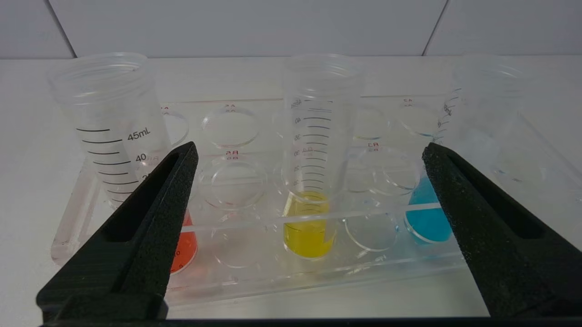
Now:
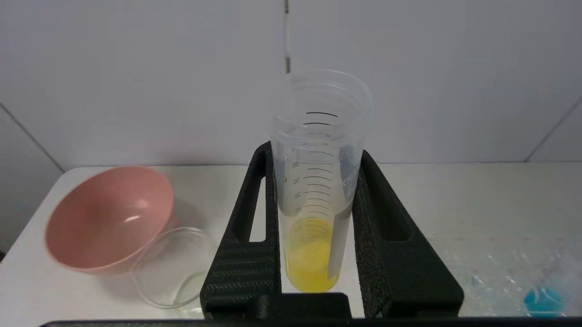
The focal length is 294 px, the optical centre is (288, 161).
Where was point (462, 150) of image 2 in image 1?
[375, 33]
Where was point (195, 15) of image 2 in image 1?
out of view
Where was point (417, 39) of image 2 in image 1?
out of view
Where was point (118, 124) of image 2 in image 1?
out of view
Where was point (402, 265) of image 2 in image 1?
on the gripper
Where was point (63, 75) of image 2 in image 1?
out of view
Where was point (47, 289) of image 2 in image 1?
out of view
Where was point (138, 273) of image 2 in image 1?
out of view
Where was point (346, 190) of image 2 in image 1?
moved
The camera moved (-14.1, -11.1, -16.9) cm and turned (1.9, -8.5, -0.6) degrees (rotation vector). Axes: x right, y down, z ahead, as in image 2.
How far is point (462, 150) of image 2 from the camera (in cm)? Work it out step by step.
Match in image 1: (375, 33)
Lens distortion: small
Without the rotation = (375, 33) rotated by (-1.9, 8.5, 0.6) degrees = (425, 39)
Parallax in y = 39 - 150 = -111 px
Pixels from centre = 39 - 161 = -122 px
Depth = (focal length * move down - pixels from centre * move ahead) / parallax = (294 * (-11.1) - (-122) * (-16.9)) / (-111) = (-3263.4 - 2061.8) / (-111) = -5325.2 / (-111) = 48.0 cm
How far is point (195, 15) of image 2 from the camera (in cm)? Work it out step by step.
Match in image 1: out of view, so can't triangulate
Depth by eye: about 32.0 cm
